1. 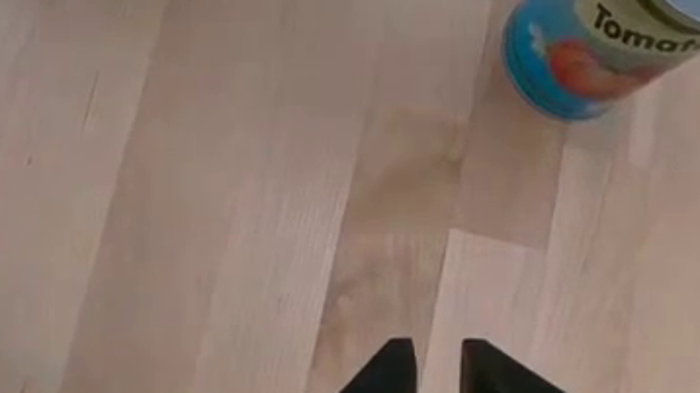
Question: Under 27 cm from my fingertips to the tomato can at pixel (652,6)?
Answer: yes

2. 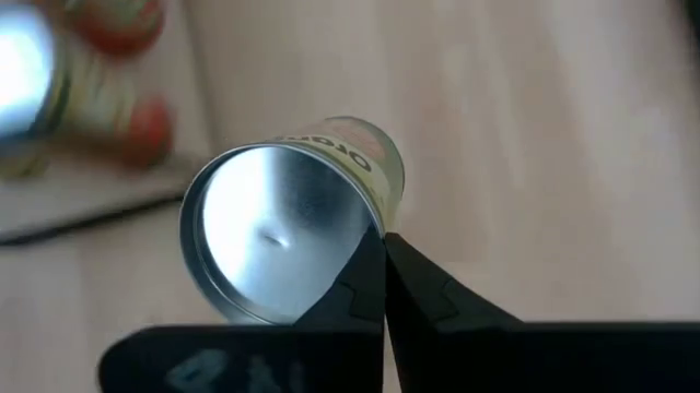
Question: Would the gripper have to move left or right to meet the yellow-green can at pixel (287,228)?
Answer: left

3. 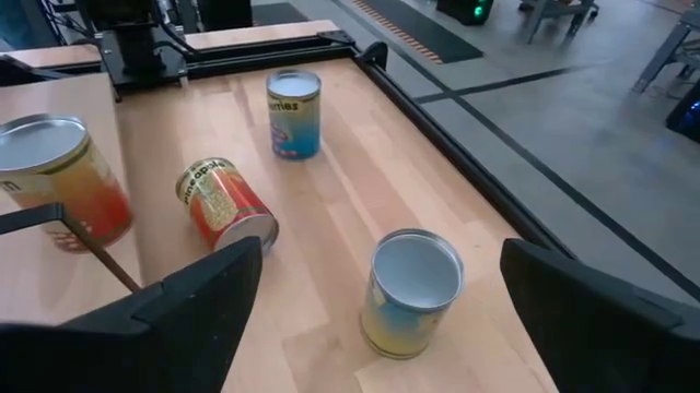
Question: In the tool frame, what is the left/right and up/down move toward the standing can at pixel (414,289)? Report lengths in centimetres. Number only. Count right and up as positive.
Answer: (+3.5, -9.5)

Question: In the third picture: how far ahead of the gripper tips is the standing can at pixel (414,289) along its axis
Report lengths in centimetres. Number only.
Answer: 11.4

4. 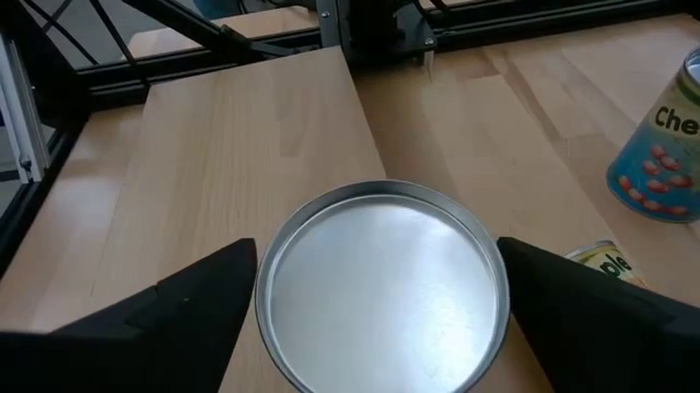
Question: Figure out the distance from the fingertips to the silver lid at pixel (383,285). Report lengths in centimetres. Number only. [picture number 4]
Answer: 2.0

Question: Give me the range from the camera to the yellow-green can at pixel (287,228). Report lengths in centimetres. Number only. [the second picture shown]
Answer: 11.7

